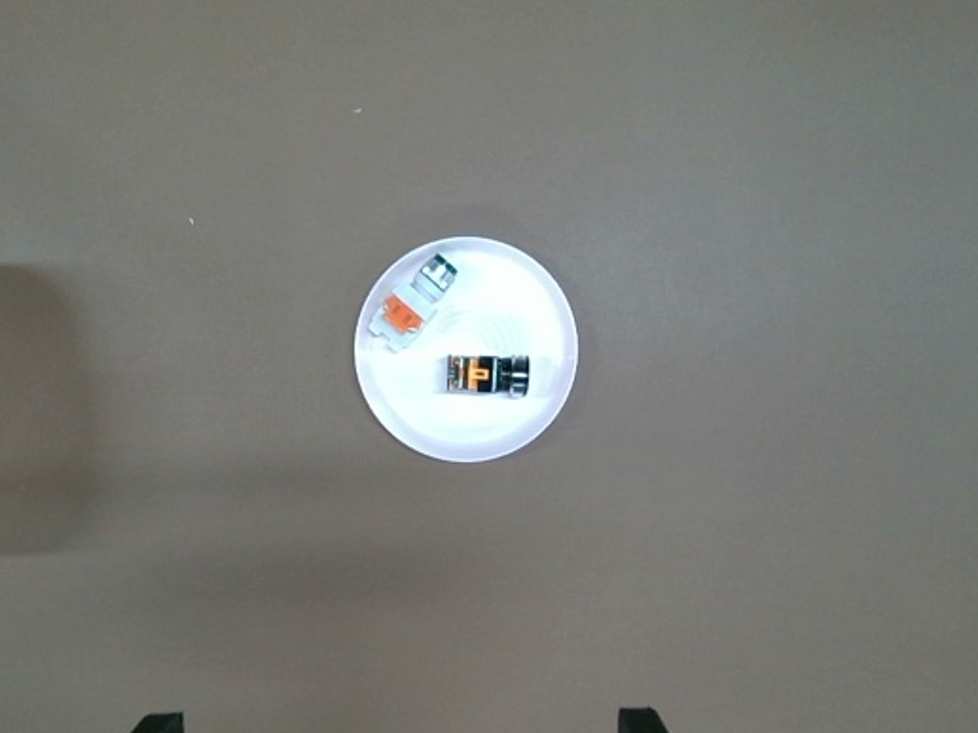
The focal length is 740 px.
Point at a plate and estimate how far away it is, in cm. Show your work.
Position in the image: (493, 432)
Endpoints: (466, 237), (466, 461)
Span in the image = 461 - 237 = 224 px
Real span ~ 18.4 cm
Distance from the camera = focal length * real span / span in the image = 740 * 18.4 / 224 = 60.8 cm
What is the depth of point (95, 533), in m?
0.658
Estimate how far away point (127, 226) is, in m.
0.619
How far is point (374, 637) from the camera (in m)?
0.660
